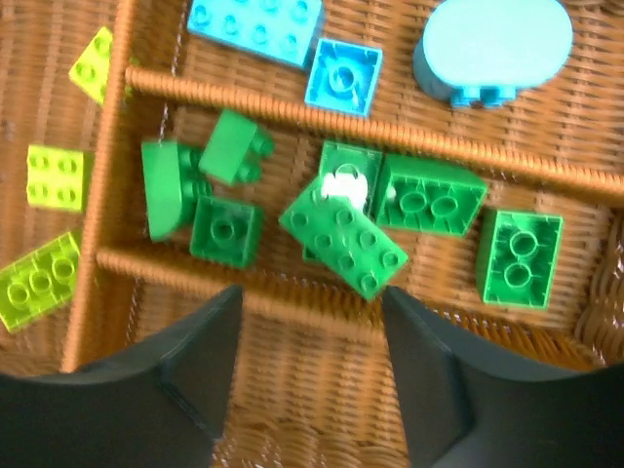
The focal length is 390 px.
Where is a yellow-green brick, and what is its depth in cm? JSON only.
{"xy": [59, 173], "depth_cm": 20.2}
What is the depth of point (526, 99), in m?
0.200
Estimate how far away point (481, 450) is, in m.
0.065
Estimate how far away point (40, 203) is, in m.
0.207
